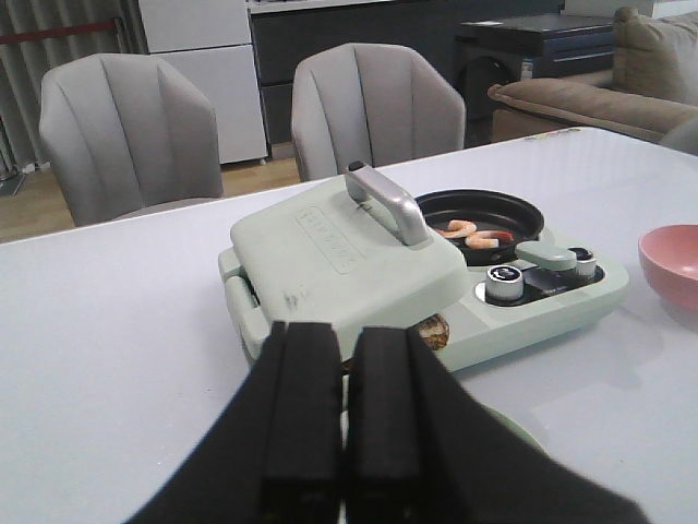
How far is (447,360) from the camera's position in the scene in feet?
1.484

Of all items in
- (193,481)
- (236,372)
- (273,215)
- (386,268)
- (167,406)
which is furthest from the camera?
(273,215)

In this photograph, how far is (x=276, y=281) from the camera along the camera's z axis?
470 millimetres

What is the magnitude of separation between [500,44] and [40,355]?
211.9 centimetres

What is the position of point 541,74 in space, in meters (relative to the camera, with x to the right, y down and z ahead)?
(0.727, -0.618, 2.046)

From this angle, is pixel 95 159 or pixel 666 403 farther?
pixel 95 159

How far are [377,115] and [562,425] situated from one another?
3.836 feet

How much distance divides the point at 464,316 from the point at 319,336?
15.19 inches

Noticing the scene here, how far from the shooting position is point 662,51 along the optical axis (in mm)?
1737

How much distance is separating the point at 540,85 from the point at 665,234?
1395mm

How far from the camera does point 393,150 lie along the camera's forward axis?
1514 millimetres

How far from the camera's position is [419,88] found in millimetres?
1462

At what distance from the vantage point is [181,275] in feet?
2.294

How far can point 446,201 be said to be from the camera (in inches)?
26.71

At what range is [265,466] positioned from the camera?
7.2 centimetres

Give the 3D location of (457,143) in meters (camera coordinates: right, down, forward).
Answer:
(0.290, -0.254, 1.447)

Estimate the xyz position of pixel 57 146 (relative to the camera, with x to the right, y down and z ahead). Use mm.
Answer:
(-795, -246, 1466)

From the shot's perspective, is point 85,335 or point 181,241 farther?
point 181,241

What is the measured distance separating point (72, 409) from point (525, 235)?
487 millimetres

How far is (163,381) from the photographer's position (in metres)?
0.515

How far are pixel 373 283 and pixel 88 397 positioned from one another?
0.964ft

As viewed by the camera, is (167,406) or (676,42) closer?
(167,406)

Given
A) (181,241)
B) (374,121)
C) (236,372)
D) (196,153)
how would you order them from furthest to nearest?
(196,153) → (374,121) → (181,241) → (236,372)
